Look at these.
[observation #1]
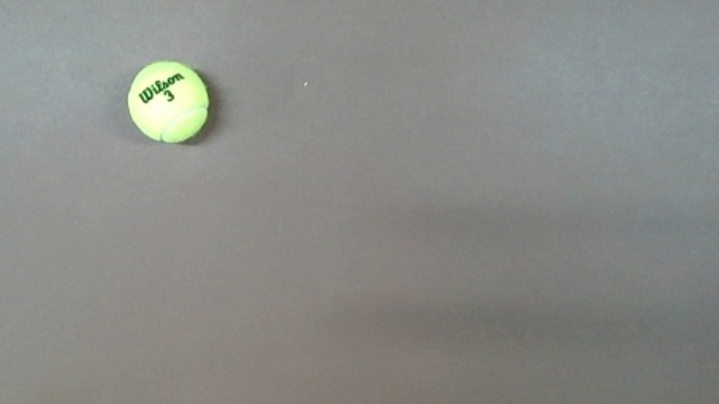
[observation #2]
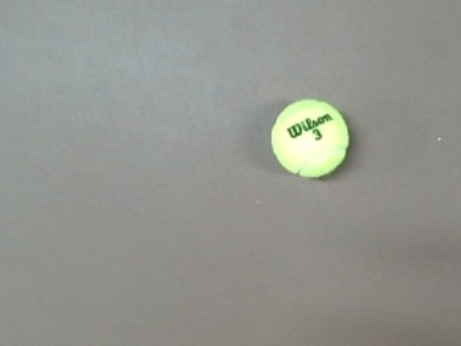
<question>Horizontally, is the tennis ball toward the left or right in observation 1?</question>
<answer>left</answer>
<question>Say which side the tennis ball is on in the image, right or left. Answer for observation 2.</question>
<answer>right</answer>
